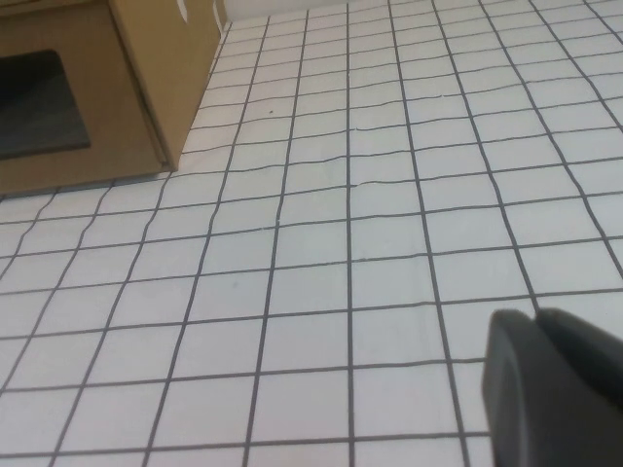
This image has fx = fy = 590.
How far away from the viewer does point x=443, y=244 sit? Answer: Its depth is about 342 mm.
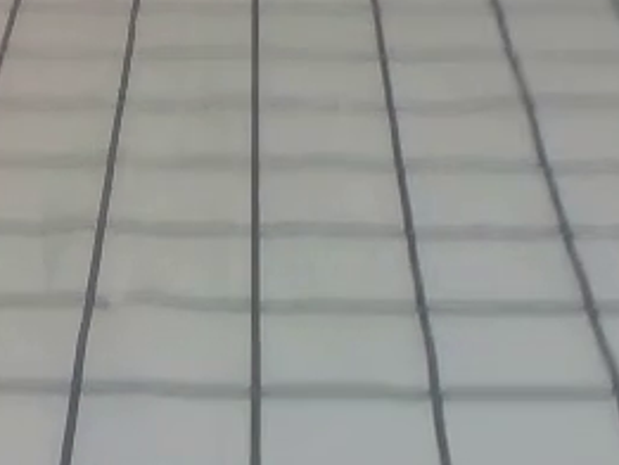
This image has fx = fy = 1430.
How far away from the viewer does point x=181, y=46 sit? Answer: Its depth is about 540 mm.
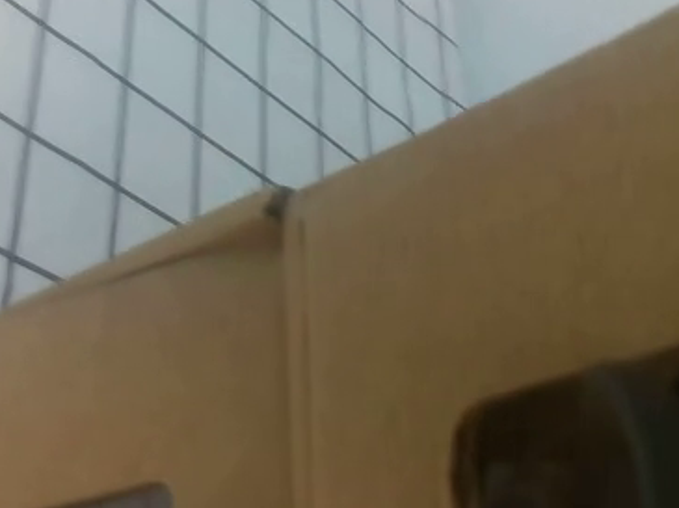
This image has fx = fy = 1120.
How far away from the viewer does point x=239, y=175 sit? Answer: Its depth is about 463 mm.
